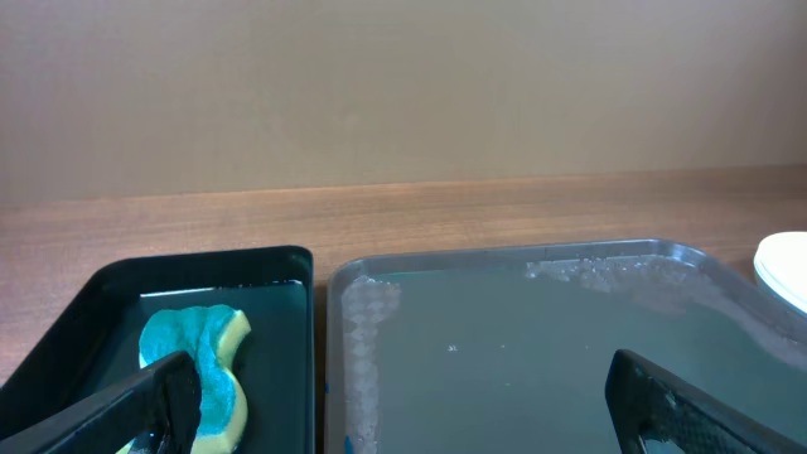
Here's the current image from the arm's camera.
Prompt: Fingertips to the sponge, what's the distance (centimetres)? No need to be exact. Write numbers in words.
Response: twenty-five centimetres

